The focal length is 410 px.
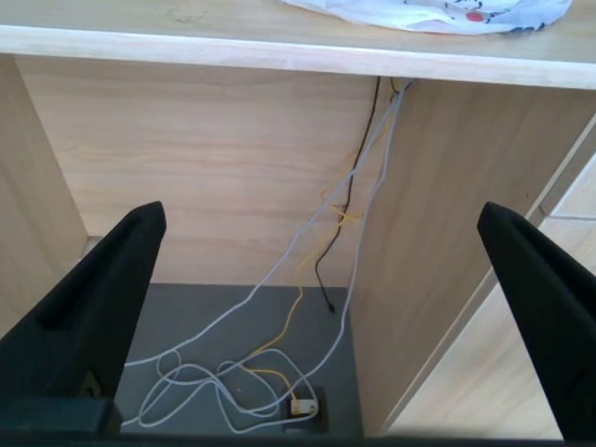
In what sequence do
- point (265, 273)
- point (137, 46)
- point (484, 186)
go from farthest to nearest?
point (265, 273), point (484, 186), point (137, 46)

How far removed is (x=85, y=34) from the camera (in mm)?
264

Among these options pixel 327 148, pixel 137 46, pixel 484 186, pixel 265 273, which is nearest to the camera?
pixel 137 46

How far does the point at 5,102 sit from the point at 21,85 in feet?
0.208

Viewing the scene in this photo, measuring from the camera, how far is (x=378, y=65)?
0.279 m

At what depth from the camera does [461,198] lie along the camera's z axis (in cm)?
57.9

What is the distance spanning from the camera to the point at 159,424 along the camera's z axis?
1012 millimetres

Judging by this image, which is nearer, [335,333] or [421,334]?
[421,334]

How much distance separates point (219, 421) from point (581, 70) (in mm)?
1020

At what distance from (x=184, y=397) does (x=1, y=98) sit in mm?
764

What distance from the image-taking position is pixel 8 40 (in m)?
0.265

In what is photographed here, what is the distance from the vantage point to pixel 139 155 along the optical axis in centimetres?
93.4

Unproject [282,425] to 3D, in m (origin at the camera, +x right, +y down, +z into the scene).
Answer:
(-0.035, 0.498, 1.023)

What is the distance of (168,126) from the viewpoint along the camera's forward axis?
885 mm

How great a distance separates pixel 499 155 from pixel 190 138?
2.073 feet

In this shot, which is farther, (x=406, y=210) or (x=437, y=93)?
(x=406, y=210)

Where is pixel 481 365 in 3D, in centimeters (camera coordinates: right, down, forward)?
(28.0, 21.7, 63.4)

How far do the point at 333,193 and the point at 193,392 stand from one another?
61.4 cm

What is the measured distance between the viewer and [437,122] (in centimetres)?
66.1

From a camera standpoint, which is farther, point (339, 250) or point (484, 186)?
point (339, 250)

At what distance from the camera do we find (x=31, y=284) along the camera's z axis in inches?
33.40

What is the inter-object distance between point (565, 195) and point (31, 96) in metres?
0.912

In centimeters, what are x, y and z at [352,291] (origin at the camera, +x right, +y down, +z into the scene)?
(15.9, 19.8, 120.1)
